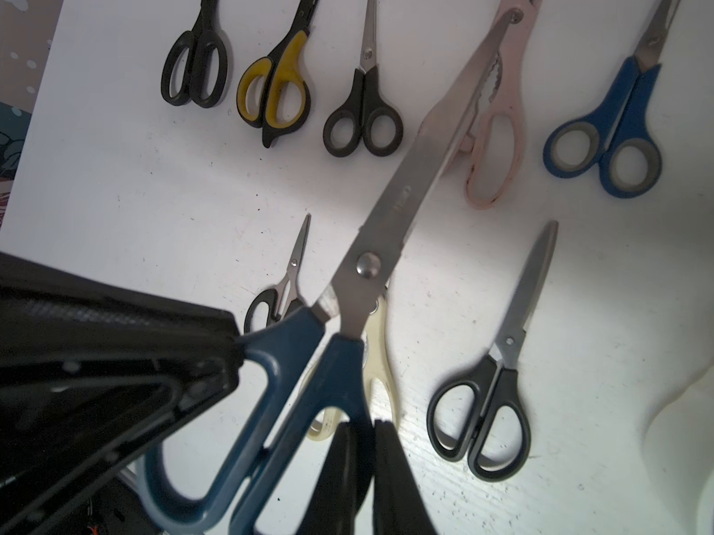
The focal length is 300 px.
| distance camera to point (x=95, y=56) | 32.8 cm |
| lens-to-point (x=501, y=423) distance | 20.9 cm |
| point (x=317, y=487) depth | 6.9 cm |
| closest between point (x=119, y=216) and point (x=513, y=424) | point (x=513, y=424) |
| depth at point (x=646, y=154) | 18.7 cm |
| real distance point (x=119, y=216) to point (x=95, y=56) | 17.1 cm |
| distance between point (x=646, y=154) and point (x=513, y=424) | 18.4 cm |
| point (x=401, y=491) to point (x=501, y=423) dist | 18.0 cm |
